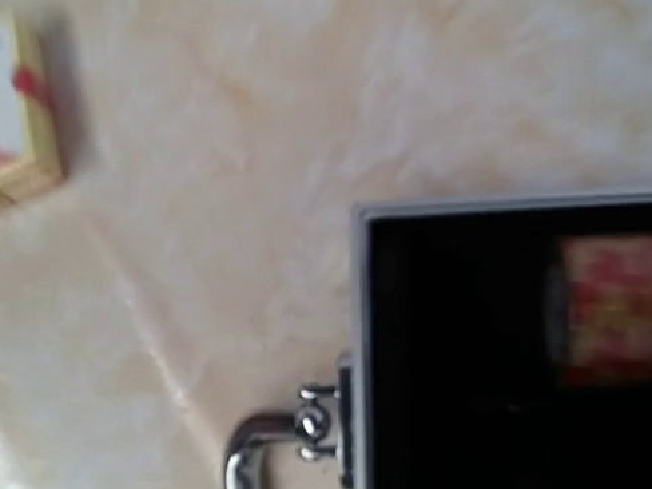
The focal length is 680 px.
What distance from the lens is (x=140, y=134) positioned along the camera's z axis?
0.743 ft

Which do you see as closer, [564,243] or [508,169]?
[564,243]

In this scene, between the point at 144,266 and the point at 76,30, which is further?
the point at 76,30

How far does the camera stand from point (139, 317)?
209 millimetres

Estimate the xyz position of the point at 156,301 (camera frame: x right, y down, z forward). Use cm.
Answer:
(-5.3, 1.8, 20.9)

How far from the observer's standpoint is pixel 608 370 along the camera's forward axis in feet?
0.501

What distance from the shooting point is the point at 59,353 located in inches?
8.24

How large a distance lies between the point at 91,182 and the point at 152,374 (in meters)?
0.070

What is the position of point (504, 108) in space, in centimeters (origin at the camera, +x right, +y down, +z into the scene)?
(5.7, -4.3, 21.2)

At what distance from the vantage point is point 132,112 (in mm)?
229

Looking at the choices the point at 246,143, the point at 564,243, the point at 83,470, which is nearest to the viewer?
the point at 564,243

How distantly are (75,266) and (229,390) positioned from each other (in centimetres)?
6.7

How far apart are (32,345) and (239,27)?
0.129 m

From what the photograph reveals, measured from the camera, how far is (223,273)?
0.209 m

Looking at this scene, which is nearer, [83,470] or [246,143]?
[83,470]

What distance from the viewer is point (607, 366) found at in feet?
0.498

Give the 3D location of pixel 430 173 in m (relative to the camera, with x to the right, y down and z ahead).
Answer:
(0.032, -0.022, 0.209)

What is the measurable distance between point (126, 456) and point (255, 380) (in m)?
0.047

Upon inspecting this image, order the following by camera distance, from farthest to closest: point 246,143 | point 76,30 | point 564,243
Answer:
point 76,30
point 246,143
point 564,243

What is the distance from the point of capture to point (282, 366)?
0.199 meters

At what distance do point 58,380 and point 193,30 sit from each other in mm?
129

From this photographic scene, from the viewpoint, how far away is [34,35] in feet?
0.785

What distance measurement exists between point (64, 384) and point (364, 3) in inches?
6.35
